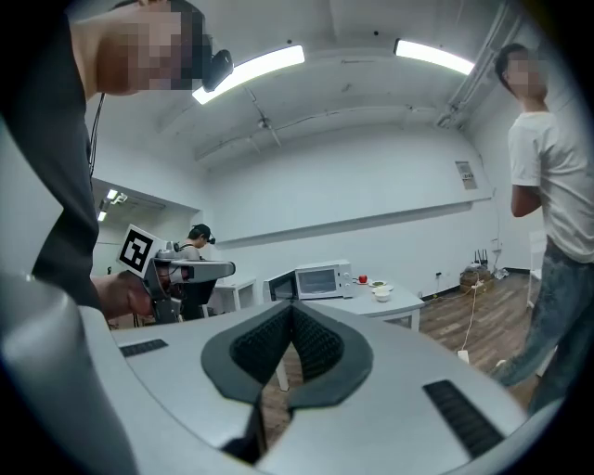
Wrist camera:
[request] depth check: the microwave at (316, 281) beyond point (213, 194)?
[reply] no
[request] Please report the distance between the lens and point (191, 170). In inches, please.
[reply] Somewhere near 86 inches.
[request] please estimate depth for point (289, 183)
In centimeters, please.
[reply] I'd estimate 219 centimeters.
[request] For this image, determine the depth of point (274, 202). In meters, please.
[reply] I'd say 2.23 meters.
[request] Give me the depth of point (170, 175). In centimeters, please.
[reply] Around 174 centimeters.
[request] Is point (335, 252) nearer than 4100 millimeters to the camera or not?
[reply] yes
